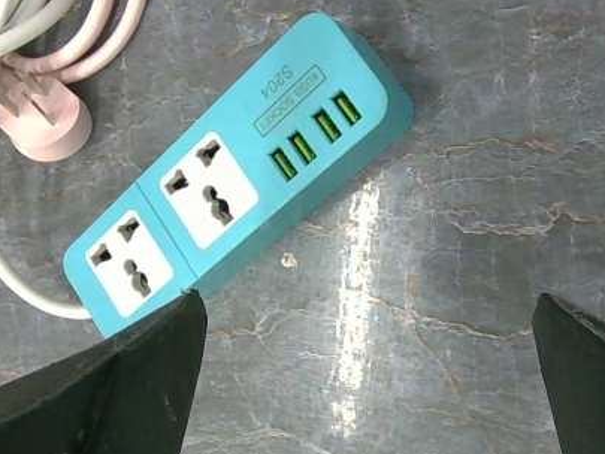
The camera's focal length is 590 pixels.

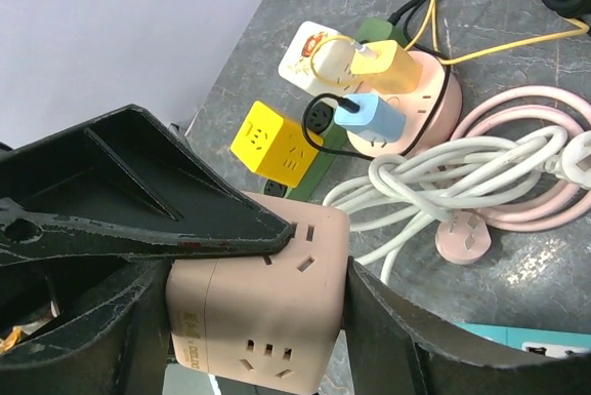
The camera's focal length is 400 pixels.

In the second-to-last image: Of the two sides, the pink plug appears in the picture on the left.
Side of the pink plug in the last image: right.
